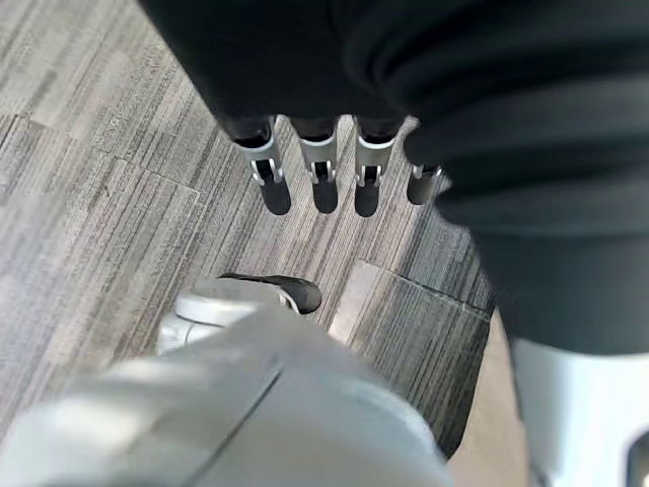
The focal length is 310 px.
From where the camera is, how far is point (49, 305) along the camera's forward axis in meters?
0.512

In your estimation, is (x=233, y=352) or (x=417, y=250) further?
(x=417, y=250)

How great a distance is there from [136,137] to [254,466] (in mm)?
605

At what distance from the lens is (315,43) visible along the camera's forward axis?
0.060 meters

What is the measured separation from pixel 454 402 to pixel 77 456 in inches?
24.44

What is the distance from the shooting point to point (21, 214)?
1.674ft

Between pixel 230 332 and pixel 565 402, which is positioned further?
pixel 230 332

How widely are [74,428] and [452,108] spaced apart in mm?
164

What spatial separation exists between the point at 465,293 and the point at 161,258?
0.570 meters

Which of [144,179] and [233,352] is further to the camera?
[144,179]

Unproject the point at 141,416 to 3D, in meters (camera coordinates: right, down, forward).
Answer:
(-0.074, 0.063, 0.119)

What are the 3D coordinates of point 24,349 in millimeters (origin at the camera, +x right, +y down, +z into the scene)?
(-511, 160, 505)

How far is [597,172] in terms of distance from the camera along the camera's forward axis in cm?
4.5

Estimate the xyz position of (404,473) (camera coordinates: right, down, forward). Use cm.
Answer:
(2.5, 7.8, 10.9)

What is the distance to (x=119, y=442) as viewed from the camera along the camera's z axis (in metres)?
0.111

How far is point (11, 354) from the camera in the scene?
0.503 metres

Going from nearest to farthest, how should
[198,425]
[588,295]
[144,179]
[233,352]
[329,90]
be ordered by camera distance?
[588,295], [329,90], [198,425], [233,352], [144,179]

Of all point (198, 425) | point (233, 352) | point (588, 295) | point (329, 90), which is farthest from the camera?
point (233, 352)

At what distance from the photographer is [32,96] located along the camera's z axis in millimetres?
521

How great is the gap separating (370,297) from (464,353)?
216 millimetres

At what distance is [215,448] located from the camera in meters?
0.110

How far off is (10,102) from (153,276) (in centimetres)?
38.3

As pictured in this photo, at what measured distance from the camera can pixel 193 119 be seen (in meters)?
0.553
